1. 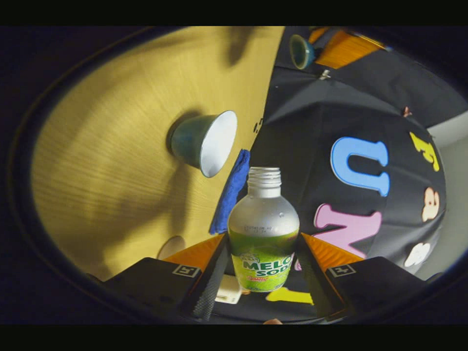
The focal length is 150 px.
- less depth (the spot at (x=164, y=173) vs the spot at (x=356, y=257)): the spot at (x=356, y=257)
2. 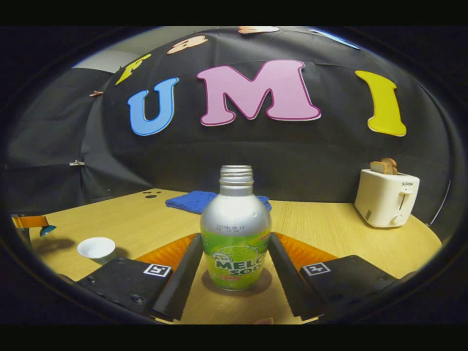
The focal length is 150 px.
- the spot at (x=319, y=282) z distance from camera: 45 mm
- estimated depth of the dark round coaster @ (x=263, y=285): 134 mm
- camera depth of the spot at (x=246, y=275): 112 mm
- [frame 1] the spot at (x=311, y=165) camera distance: 517 mm
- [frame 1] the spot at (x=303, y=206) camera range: 469 mm
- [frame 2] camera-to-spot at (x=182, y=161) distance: 539 mm
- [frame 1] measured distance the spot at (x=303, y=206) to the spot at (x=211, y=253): 458 mm
